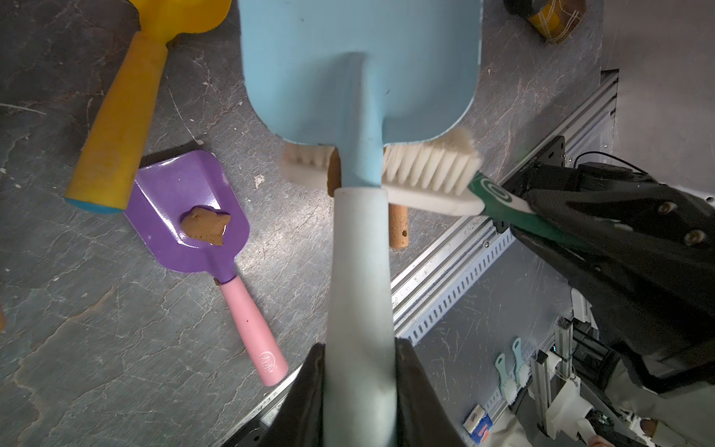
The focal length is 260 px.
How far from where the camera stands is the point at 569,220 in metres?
0.113

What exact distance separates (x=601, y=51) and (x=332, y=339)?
2.209 ft

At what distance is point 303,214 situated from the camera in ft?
0.834

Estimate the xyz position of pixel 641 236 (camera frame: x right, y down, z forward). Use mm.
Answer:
(116, 5, 104)

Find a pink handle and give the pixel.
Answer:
(253,331)

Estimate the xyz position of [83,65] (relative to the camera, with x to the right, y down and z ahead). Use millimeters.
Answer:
(-169, -91, 157)

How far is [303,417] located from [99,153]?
167 mm

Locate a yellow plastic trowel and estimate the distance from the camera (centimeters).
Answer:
(124, 112), 14.4 centimeters

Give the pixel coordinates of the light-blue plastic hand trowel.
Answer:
[359, 64]

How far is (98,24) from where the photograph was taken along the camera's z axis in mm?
155

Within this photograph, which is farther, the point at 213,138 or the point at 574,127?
the point at 574,127

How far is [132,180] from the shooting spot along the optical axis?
0.152 m

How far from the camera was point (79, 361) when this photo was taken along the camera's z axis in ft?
0.658

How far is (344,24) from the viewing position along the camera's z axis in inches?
3.10

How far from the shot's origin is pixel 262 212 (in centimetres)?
23.5

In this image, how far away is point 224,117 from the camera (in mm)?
200

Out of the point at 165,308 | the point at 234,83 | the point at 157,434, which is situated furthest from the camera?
the point at 157,434

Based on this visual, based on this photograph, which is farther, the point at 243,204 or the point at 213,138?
the point at 243,204

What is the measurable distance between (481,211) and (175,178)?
20.3 cm

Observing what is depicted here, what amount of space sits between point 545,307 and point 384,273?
2.398 feet
